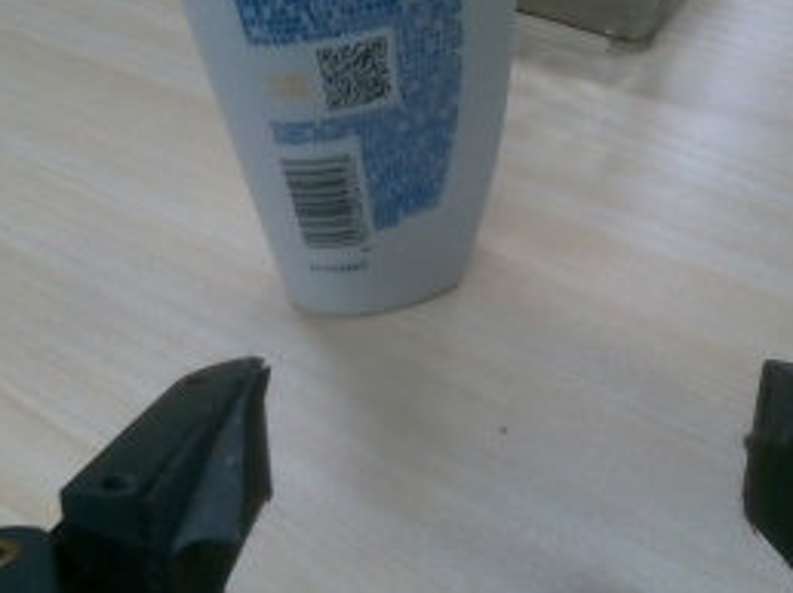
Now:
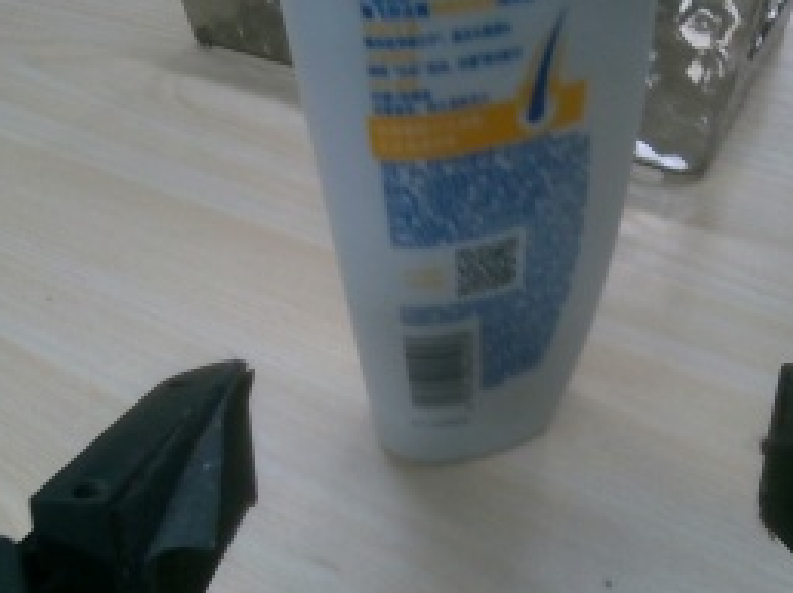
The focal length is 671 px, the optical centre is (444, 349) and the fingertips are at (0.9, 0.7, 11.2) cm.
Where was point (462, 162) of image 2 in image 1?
out of view
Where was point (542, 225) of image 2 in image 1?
[411, 27]
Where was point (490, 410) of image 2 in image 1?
[389, 255]
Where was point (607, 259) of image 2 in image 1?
[502, 85]
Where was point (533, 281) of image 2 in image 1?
[411, 98]
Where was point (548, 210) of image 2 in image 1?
[415, 8]
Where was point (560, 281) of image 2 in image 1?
[445, 102]
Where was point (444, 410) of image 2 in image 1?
[339, 251]
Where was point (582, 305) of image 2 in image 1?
[480, 140]
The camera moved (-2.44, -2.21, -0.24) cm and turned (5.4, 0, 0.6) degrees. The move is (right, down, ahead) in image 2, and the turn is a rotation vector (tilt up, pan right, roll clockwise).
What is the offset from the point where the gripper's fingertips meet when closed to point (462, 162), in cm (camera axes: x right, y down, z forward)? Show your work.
Same point in image 1: out of view, so can't triangulate
Depth ≈ 10.7 cm
Right of the camera = (x - centre x) × depth / focal length = (462 - 444) × 10.7 / 671 = 0.3 cm
Down from the camera = (y - centre y) × depth / focal length = (162 - 349) × 10.7 / 671 = -3.0 cm
Offset = (right, down, depth) - fingertips = (0.3, -3.0, 10.7) - (0.9, 0.7, 11.2) = (-0.6, -3.7, -0.5) cm
Between the fingers? no
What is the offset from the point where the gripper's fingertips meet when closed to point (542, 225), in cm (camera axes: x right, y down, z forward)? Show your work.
Same point in image 1: (411, 27)
Lens distortion: small
With the camera's turn undone = (411, 27) rotated by (-5.4, 0, -0.6) degrees = (409, 102)
Parallax in x = 409 - 542 = -133 px
Pixels from centre = 409 - 444 = -35 px
Depth = (focal length × move right - pixels from centre × move ahead) / parallax = (671 × (-2.44) - (-35) × (-0.24)) / (-133) = (-1637.24 - 8.4) / (-133) = -1645.64 / (-133) = 12.4 cm
Right of the camera = (x - centre x) × depth / focal length = (542 - 444) × 12.4 / 671 = 1.8 cm
Down from the camera = (y - centre y) × depth / focal length = (225 - 349) × 12.4 / 671 = -2.3 cm
Offset = (right, down, depth) - fingertips = (1.8, -2.3, 12.4) - (0.9, 0.7, 11.2) = (0.9, -3.0, 1.2) cm
Between the fingers? no
